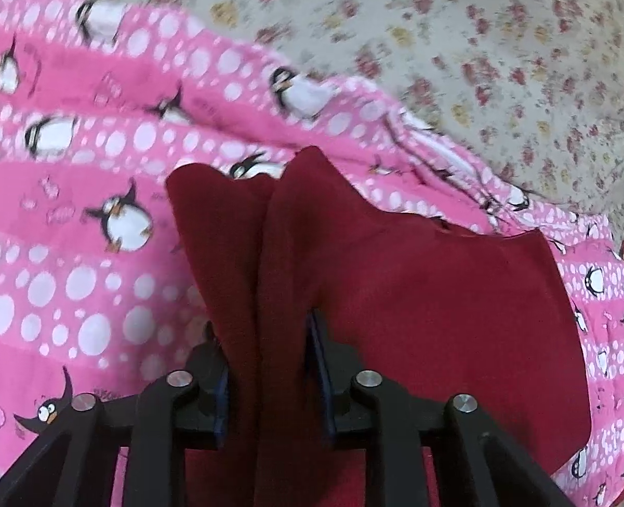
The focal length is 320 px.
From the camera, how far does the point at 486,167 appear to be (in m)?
0.315

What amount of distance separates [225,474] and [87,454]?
0.044 meters

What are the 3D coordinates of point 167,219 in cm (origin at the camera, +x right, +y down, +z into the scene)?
(-9.5, -2.2, 19.6)

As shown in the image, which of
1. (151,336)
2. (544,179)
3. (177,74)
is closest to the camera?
(151,336)

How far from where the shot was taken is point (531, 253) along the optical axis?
0.868 ft

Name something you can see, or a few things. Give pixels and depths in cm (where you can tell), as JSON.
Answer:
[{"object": "cream floral bedspread", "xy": [380, 17], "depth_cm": 24.4}, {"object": "pink penguin-print sheet", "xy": [15, 198], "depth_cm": 14.6}, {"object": "dark red garment", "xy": [422, 281]}]

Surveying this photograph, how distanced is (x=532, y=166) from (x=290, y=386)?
0.436 m

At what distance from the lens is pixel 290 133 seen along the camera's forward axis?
257mm

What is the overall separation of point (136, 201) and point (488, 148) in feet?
1.184

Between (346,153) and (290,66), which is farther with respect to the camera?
(346,153)

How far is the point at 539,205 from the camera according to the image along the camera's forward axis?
0.367 m

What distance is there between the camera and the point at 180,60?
20.7cm

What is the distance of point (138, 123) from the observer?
219 millimetres

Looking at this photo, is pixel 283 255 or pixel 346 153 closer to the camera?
pixel 283 255

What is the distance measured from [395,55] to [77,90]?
301 millimetres

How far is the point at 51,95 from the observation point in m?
0.189

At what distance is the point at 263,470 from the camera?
80mm

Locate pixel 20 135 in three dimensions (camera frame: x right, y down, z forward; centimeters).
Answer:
(-24.8, -10.0, 17.4)
